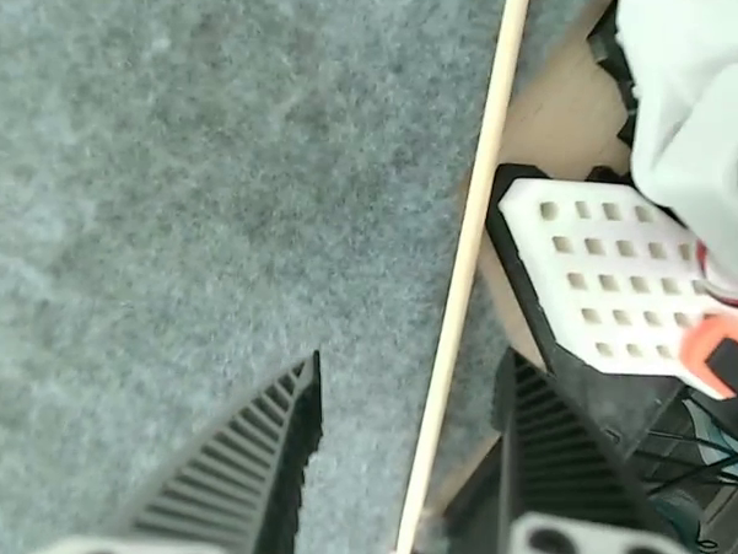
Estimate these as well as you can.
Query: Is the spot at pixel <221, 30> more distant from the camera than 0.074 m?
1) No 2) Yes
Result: 2) Yes
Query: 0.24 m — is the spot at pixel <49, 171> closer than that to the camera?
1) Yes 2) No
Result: 1) Yes
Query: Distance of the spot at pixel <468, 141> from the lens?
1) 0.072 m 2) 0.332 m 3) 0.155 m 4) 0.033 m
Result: 3) 0.155 m
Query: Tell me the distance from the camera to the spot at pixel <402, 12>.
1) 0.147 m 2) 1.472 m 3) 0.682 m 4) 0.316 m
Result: 1) 0.147 m
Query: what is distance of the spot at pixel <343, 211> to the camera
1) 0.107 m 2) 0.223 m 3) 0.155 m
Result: 3) 0.155 m
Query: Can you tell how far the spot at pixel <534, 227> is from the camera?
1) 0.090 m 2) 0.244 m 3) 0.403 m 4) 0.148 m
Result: 4) 0.148 m
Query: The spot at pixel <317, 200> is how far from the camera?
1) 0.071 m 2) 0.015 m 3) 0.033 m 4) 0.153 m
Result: 4) 0.153 m
